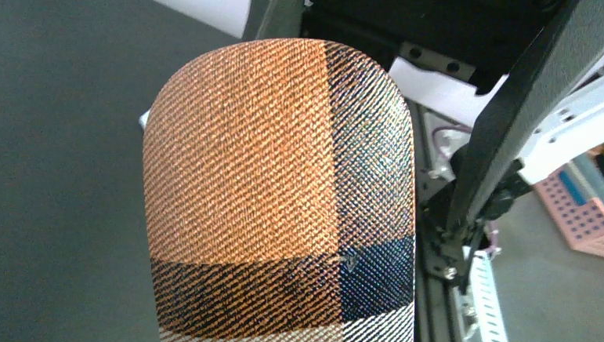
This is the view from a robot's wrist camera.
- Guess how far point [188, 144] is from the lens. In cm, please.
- 6.8 cm
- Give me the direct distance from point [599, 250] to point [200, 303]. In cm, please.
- 78.3 cm
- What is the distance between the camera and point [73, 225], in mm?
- 307 mm
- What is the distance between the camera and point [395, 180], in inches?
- 2.8 in
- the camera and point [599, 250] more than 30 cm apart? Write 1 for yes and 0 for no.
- 1
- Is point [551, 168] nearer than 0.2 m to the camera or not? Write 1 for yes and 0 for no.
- 0
